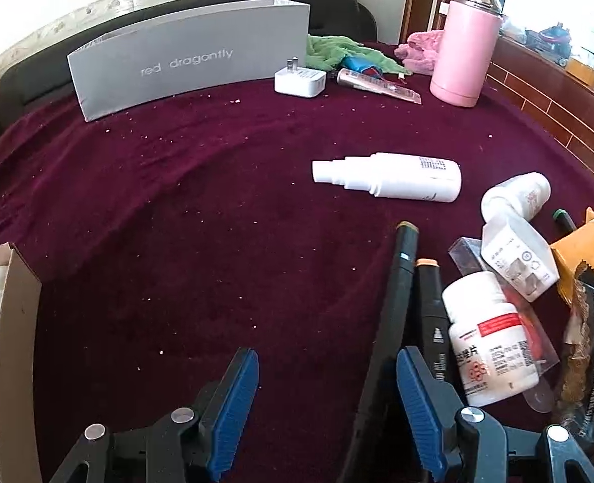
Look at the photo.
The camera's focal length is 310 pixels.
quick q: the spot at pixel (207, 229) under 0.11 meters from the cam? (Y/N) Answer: N.
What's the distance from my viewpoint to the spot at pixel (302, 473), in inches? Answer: 3.7 inches.
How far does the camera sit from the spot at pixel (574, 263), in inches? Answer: 5.3 inches.
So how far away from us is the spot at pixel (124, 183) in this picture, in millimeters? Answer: 211 millimeters.
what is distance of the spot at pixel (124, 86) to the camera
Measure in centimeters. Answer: 28.5 centimeters.
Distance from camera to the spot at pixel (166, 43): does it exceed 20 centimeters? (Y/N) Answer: Y.
